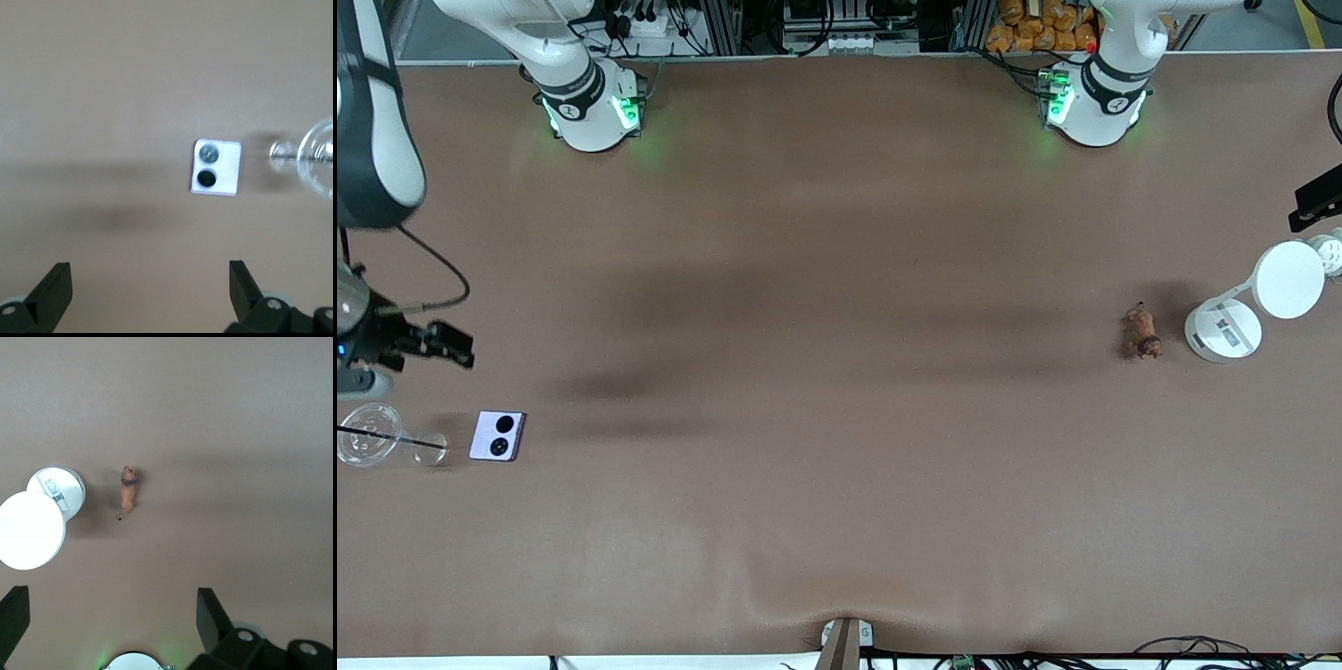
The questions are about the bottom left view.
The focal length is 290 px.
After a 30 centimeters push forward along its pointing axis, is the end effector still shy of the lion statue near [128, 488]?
Yes.

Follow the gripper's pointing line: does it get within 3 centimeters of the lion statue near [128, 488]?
No.

